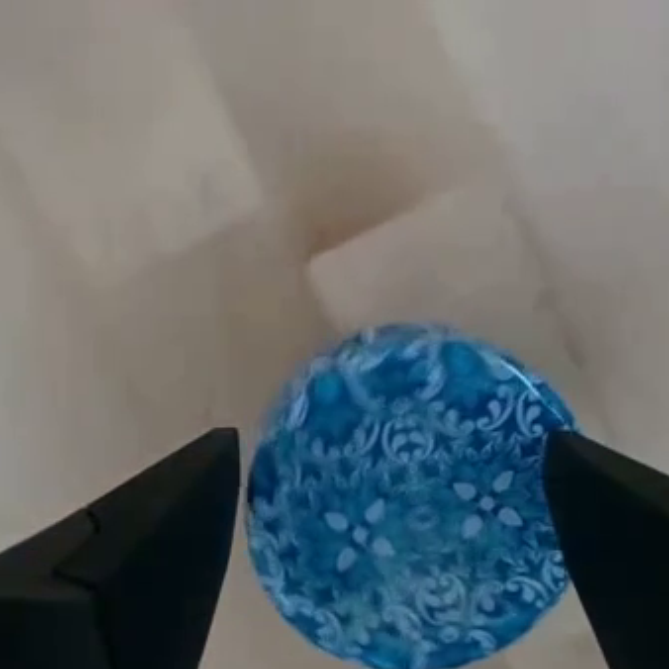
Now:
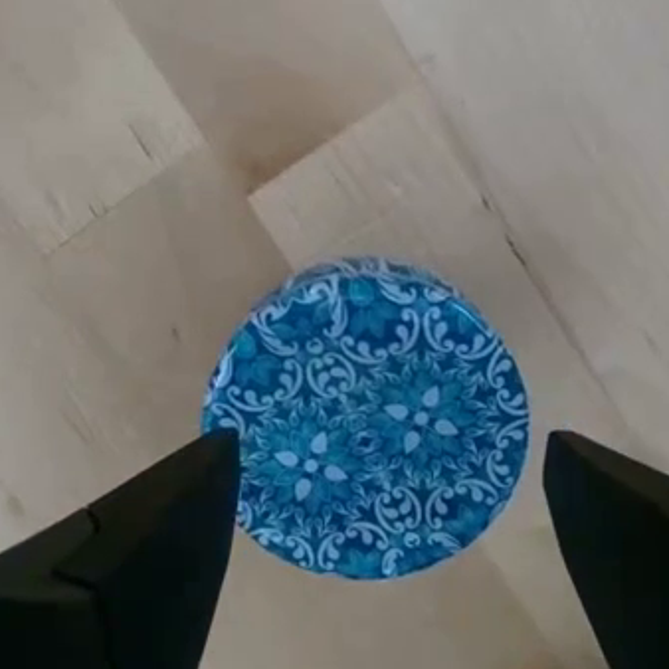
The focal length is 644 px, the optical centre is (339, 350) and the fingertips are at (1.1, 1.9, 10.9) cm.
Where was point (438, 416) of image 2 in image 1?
[504, 504]
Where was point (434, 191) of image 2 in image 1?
[498, 279]
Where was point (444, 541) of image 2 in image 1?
[482, 640]
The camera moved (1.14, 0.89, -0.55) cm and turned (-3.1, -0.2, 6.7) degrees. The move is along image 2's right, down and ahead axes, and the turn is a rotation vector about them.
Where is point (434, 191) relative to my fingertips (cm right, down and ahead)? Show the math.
Same point in image 1: (498, 279)
Lens distortion: small
Corrected for the turn = (498, 279) rotated by (3.1, 0.2, -6.7) degrees = (490, 225)
Disparity in x = 490 - 434 = 56 px
Pixels from centre = 490 - 339 = 151 px
Depth = (focal length * move right - pixels from centre * move ahead) / disparity = (644 * 1.14 - 151 * (-0.55)) / 56 = (734.16 - (-83.05)) / 56 = 817.21 / 56 = 14.6 cm
Right of the camera = (x - centre x) * depth / focal length = (434 - 339) * 14.6 / 644 = 2.2 cm
Down from the camera = (y - centre y) * depth / focal length = (191 - 350) * 14.6 / 644 = -3.6 cm
Offset = (right, down, depth) - fingertips = (2.2, -3.6, 14.6) - (1.1, 1.9, 10.9) = (1.1, -5.5, 3.7) cm
Is that point where the fingertips would close? no
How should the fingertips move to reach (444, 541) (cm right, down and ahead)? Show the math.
Same point in image 1: (482, 640)
Lens distortion: small
Corrected for the turn = (482, 640) rotated by (3.1, 0.2, -6.7) degrees = (511, 581)
Disparity in x = 511 - 444 = 67 px
Pixels from centre = 511 - 339 = 172 px
Depth = (focal length * move right - pixels from centre * move ahead) / disparity = (644 * 1.14 - 172 * (-0.55)) / 67 = (734.16 - (-94.6)) / 67 = 828.76 / 67 = 12.4 cm
Right of the camera = (x - centre x) * depth / focal length = (444 - 339) * 12.4 / 644 = 2.0 cm
Down from the camera = (y - centre y) * depth / focal length = (541 - 350) * 12.4 / 644 = 3.7 cm
Offset = (right, down, depth) - fingertips = (2.0, 3.7, 12.4) - (1.1, 1.9, 10.9) = (0.9, 1.8, 1.5) cm
Is that point where the fingertips would close? no
